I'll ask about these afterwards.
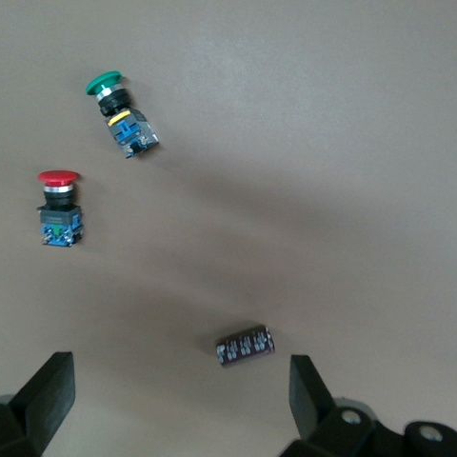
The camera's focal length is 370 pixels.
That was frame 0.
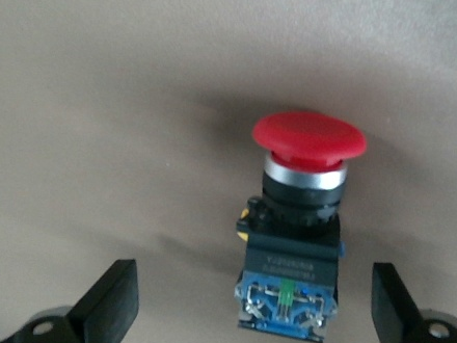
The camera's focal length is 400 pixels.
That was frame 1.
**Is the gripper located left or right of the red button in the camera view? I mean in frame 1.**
Left.

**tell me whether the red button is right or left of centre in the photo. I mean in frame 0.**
Left.

